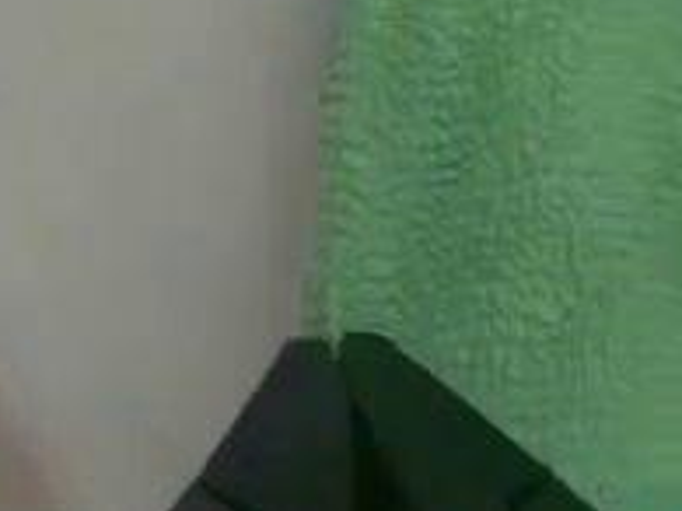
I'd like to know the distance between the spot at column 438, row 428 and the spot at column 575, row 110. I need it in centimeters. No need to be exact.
Roughly 6 cm.
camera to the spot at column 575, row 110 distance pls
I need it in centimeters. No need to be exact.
Looks like 13 cm.
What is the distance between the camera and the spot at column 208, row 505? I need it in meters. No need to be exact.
0.07 m or so.
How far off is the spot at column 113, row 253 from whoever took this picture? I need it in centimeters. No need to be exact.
14 cm, roughly.
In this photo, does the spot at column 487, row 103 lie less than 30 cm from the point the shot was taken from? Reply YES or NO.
YES
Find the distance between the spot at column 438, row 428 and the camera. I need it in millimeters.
Maybe 87 mm.
